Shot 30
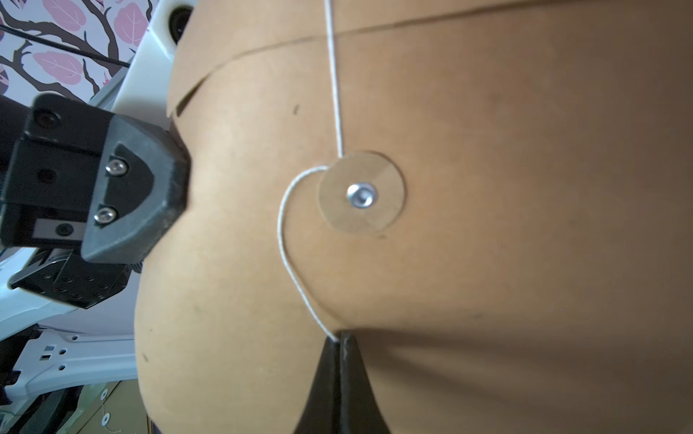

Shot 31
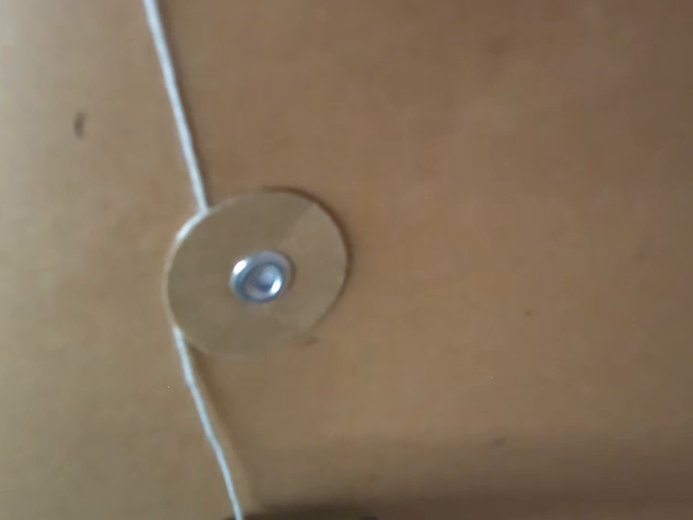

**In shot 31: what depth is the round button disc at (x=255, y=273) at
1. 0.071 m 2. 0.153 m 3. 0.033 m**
1

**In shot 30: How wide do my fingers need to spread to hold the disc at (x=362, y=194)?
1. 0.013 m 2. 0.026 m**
2

